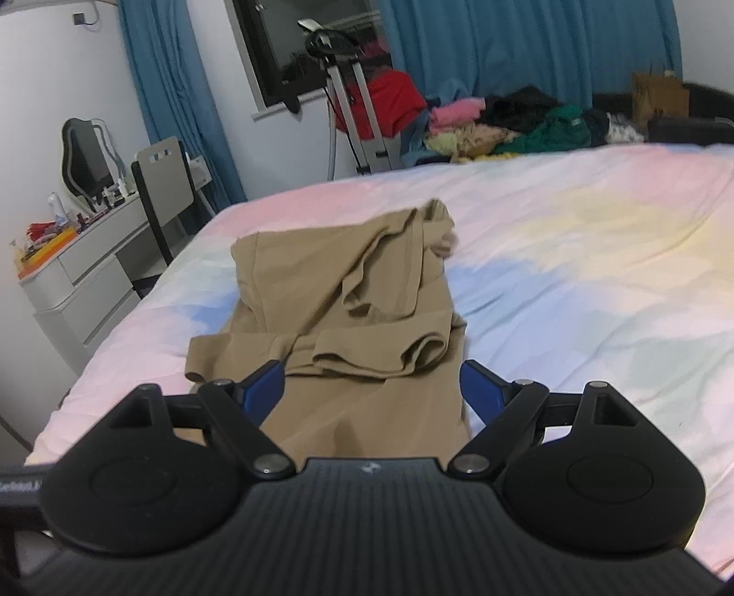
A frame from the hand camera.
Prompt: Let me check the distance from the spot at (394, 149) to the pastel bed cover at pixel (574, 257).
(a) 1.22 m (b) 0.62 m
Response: (a) 1.22 m

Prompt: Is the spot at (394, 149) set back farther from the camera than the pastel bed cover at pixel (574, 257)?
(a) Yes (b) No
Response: (a) Yes

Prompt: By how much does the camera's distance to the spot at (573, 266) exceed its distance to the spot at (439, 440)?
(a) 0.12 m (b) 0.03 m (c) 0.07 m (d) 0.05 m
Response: (a) 0.12 m

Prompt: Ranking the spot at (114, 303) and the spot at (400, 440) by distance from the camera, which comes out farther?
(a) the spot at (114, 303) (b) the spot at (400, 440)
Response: (a) the spot at (114, 303)

